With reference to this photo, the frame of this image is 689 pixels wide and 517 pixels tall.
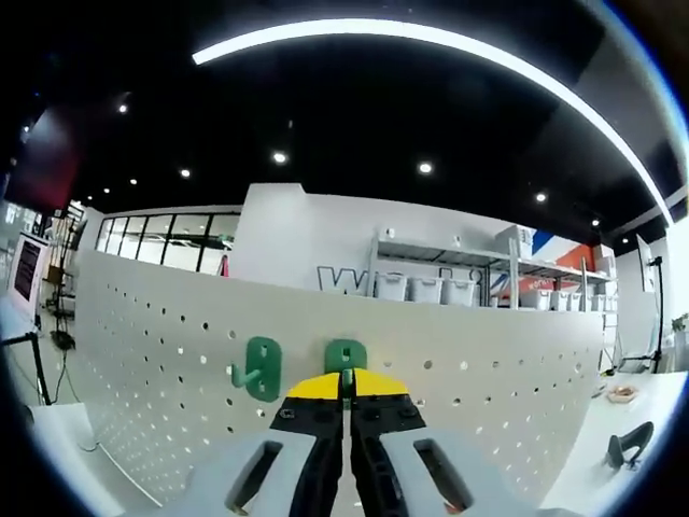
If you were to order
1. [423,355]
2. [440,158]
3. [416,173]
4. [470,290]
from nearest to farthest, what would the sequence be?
[423,355]
[470,290]
[440,158]
[416,173]

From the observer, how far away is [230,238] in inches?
126.83

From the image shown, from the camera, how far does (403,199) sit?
2.88 m

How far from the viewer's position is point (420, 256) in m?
2.42

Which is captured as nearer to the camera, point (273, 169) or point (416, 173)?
point (416, 173)

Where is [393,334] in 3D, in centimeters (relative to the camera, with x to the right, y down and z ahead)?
(2.7, 4.1, 13.1)

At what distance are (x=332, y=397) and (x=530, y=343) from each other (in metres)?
0.15

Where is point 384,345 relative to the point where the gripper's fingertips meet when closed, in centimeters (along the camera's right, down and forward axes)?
(1.1, -0.8, 0.2)

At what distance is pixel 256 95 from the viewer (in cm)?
163.0

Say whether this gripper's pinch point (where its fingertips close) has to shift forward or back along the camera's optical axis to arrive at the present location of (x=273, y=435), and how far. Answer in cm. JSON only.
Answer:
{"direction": "back", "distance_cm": 6.6}

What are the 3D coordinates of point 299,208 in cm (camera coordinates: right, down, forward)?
(-58.5, -69.9, 265.2)

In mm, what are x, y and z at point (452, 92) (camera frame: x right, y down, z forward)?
(907, -1513, 1387)

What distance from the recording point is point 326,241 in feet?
8.66

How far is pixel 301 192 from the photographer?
2.70 metres

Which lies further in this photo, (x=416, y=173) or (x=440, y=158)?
(x=416, y=173)

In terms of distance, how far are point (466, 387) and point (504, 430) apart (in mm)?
63

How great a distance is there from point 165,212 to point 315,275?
12.201 feet

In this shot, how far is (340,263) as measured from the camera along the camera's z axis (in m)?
2.60

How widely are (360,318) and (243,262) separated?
8.573 feet

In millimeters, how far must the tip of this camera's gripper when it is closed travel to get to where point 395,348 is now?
18

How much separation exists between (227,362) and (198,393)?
1.77 inches

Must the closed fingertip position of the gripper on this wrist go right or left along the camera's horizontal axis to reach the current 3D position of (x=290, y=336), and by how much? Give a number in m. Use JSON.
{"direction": "left", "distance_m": 0.047}

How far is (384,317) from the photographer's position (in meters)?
0.13

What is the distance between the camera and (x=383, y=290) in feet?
6.61

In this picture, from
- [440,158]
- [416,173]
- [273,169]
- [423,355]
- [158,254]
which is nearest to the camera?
[423,355]

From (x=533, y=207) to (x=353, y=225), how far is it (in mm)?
2756

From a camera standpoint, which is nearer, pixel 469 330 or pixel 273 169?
pixel 469 330
